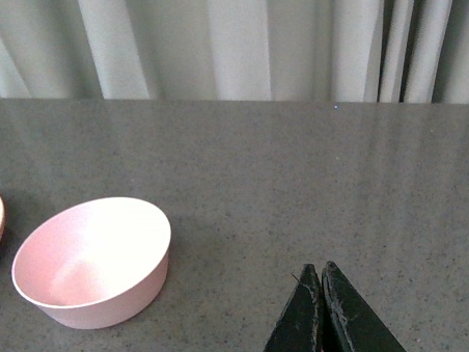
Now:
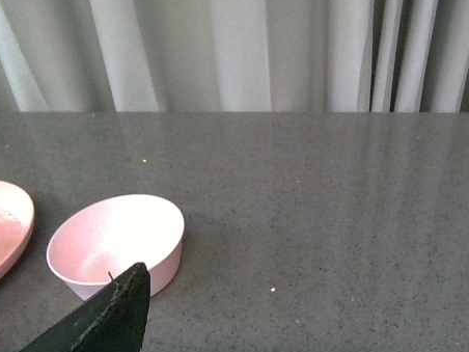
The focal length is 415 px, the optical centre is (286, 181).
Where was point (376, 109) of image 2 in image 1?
[384, 99]
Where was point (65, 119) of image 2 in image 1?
[49, 107]
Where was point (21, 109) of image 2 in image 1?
[1, 95]
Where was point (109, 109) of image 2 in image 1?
[96, 96]
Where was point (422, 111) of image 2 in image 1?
[435, 102]
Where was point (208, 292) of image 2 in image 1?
[197, 311]
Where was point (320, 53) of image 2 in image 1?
[325, 38]
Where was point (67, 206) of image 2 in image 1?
[45, 206]
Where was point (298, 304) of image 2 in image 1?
hidden
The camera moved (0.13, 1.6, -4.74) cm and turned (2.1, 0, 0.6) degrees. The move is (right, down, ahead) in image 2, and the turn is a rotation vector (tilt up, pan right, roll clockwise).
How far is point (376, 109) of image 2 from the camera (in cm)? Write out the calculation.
Same point in image 1: (384, 99)
Lens distortion: small
Corrected for the turn = (384, 99) rotated by (-2.1, 0, -0.6) degrees = (383, 114)
Shift in x = 383 - 376 = 7 px, too small to triangulate
Depth by eye ≈ 68.9 cm
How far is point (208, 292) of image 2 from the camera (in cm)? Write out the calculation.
Same point in image 1: (197, 311)
Lens distortion: small
Corrected for the turn = (197, 311) rotated by (-2.1, 0, -0.6) degrees = (197, 329)
Shift in y = 329 - 292 = 37 px
Pixels from centre = 329 - 181 = 148 px
Depth = (focal length × move down - pixels from centre × move ahead) / shift = (415 × 1.6 - 148 × (-4.74)) / 37 = (664 - (-701.52)) / 37 = 1365.52 / 37 = 36.9 cm
